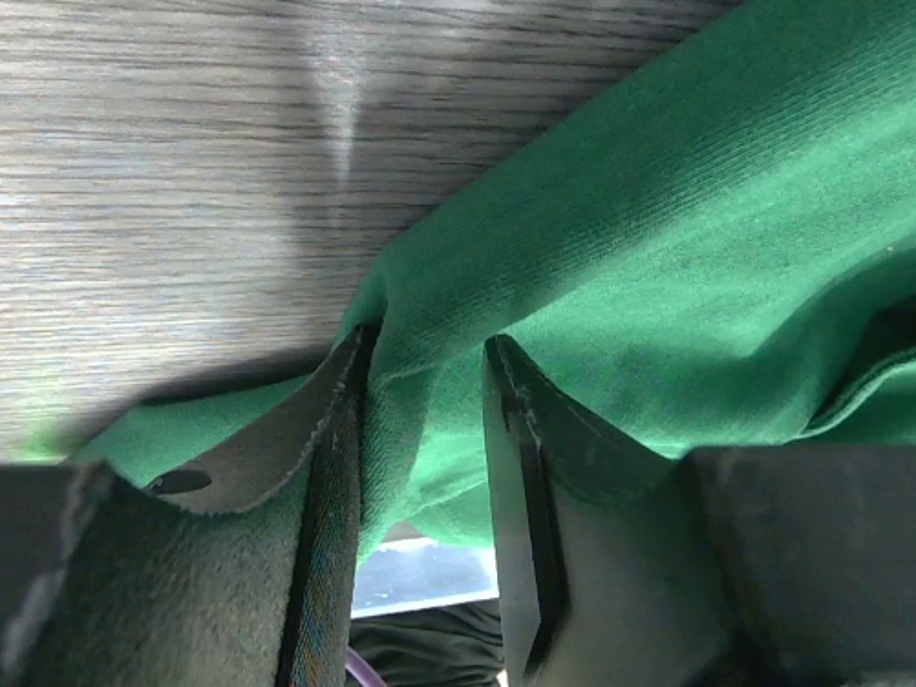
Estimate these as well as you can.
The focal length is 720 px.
Say whether the arm needs to shift left or right to align with the green cloth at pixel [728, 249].

right

Along the approach direction, how far must the gripper still advance to reach the green cloth (centimetres)? Leave out the unit.

1.0

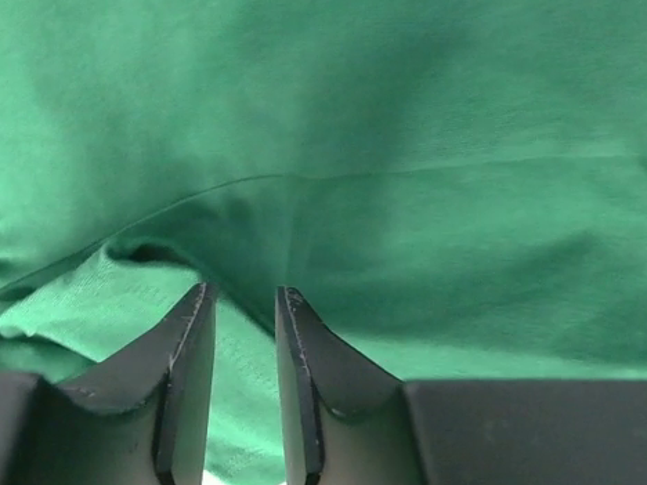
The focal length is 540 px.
Say whether the arm needs to shift left or right to align with the green cloth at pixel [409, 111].

right

Along the approach direction, how far must the gripper still advance to reach the green cloth (centimetres)? Leave out the unit.

1.9

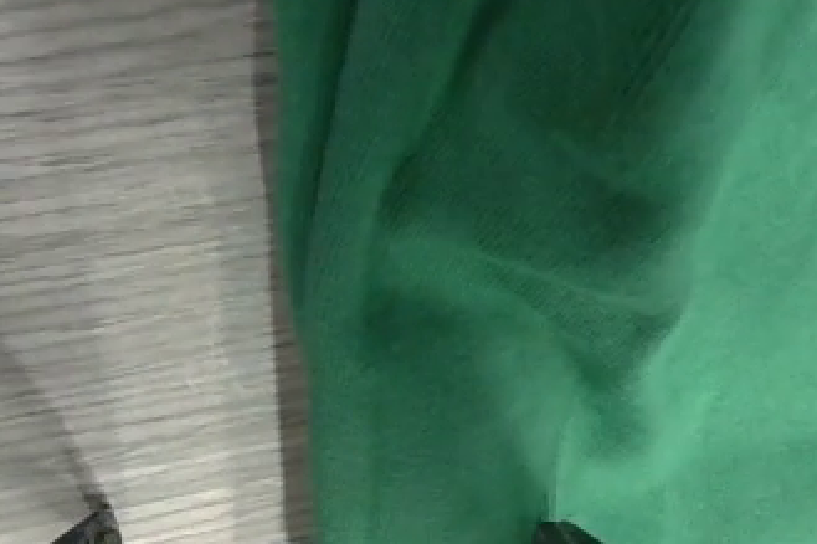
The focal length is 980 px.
Say whether the arm needs to shift left or right to align with the green cloth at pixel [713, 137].

right

Along the approach direction, how far must the gripper still advance to reach the green cloth (centimetres)? Leave out the unit.

0.5

